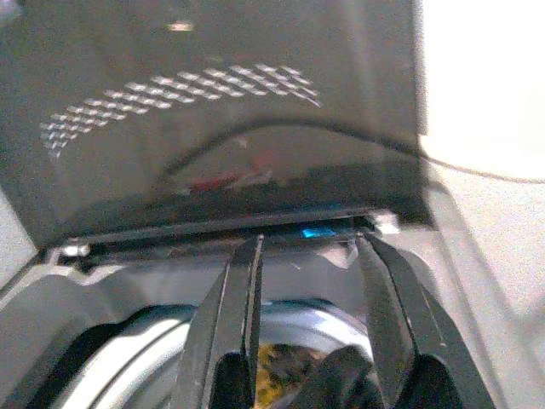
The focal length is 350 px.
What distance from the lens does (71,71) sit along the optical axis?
313mm

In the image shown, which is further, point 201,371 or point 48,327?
point 48,327

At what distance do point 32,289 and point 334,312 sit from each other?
339mm

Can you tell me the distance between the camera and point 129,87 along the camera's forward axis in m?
0.316

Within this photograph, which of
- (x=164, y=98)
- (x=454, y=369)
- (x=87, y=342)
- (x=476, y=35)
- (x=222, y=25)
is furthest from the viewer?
(x=87, y=342)

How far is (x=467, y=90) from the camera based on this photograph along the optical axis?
391mm

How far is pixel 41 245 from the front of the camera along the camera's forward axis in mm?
415

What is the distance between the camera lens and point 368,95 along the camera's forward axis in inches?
11.16

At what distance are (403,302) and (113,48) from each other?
1.046 feet

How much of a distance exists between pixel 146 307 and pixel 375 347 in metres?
0.420

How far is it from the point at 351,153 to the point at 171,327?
330mm

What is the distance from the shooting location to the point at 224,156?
0.340 m

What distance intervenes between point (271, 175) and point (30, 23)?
247mm

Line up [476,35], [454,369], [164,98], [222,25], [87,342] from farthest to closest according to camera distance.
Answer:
[87,342]
[476,35]
[164,98]
[222,25]
[454,369]

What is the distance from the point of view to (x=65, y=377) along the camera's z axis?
16.24 inches

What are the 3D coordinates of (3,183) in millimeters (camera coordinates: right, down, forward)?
(-295, -19, 378)

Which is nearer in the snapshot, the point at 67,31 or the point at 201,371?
the point at 201,371

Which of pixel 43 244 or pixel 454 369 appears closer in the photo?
pixel 454 369

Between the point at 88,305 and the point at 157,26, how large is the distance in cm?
32.3

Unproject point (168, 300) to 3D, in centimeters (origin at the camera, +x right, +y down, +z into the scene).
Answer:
(-13.0, 12.4, 42.9)

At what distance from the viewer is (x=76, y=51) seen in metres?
0.304

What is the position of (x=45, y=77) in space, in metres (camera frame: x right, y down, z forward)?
(-0.210, -0.114, 0.319)

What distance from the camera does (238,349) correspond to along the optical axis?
68mm
